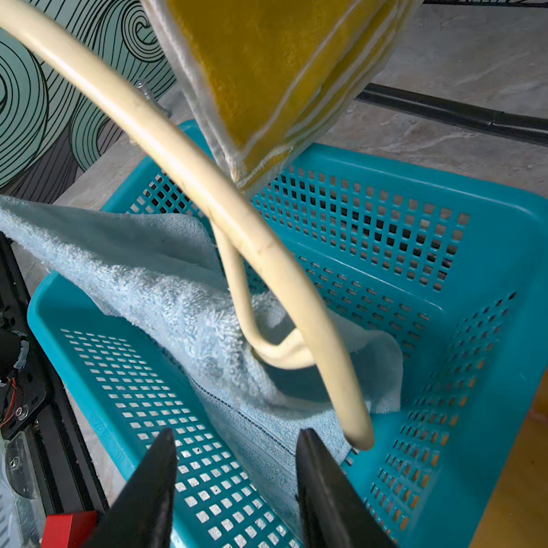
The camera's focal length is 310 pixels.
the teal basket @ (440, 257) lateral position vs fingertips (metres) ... right 0.16
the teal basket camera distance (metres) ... 0.23
